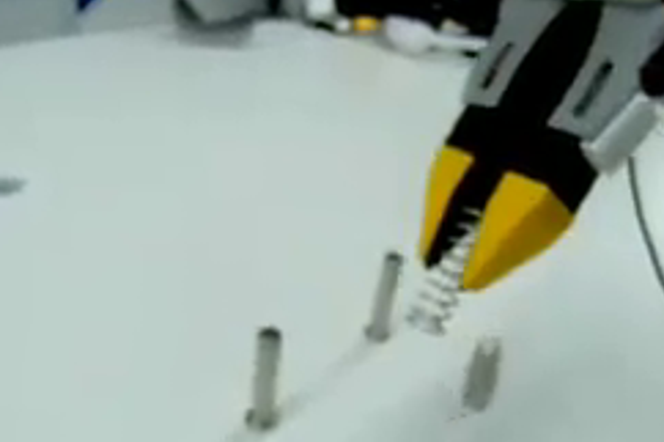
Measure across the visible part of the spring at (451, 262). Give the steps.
Physical span ≈ 5.0 cm
Edges: (423, 330), (474, 212)
Span in pixels = sqrt((474 - 423)^2 + (330 - 212)^2) = 129 px
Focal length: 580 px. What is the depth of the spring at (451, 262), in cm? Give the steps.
Depth = focal length * physical span / span in pixels = 580 * 5.0 / 129 = 22.5 cm
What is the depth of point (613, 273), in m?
0.501
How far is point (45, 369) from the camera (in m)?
0.278
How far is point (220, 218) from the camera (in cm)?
45.6
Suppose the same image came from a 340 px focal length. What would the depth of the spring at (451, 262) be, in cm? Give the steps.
Depth = focal length * physical span / span in pixels = 340 * 5.0 / 129 = 13.2 cm
